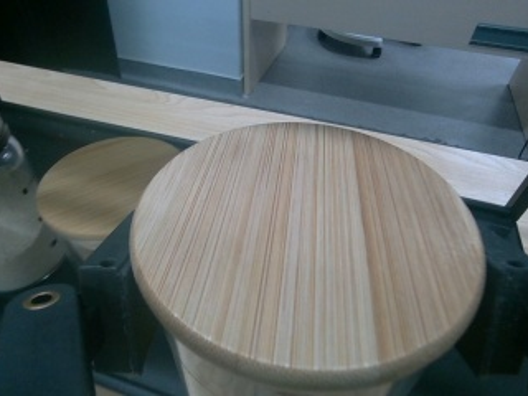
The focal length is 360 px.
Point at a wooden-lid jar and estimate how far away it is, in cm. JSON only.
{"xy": [307, 254], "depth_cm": 6.6}
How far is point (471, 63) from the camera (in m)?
1.909
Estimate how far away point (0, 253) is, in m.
0.185
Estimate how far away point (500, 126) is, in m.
1.491
